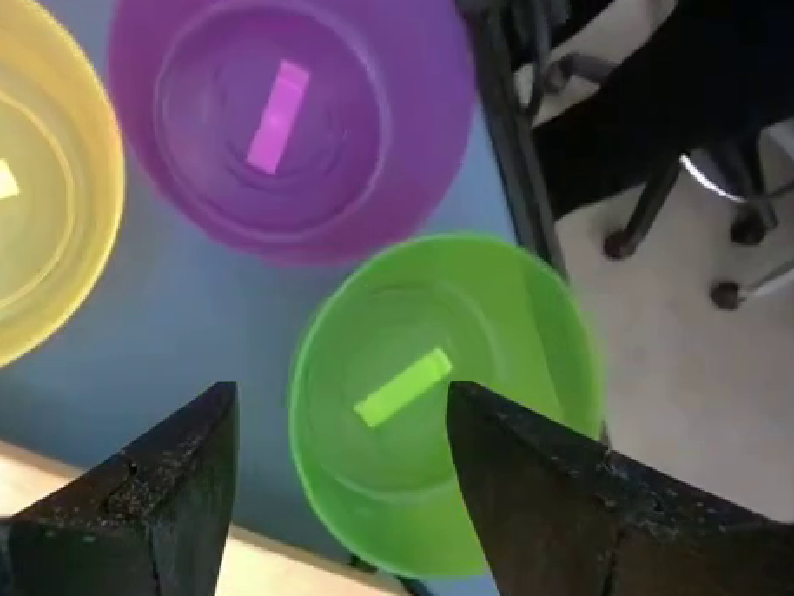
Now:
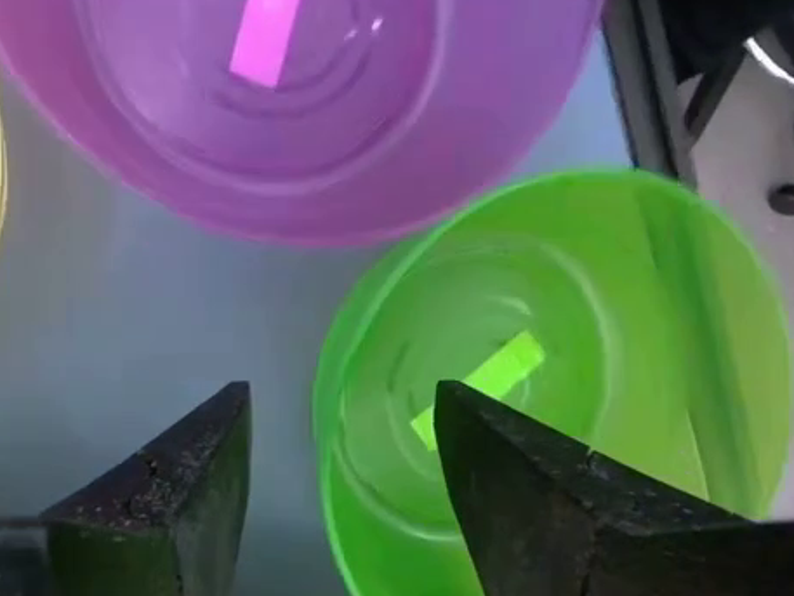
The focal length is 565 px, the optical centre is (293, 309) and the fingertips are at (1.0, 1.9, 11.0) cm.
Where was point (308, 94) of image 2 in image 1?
[297, 179]
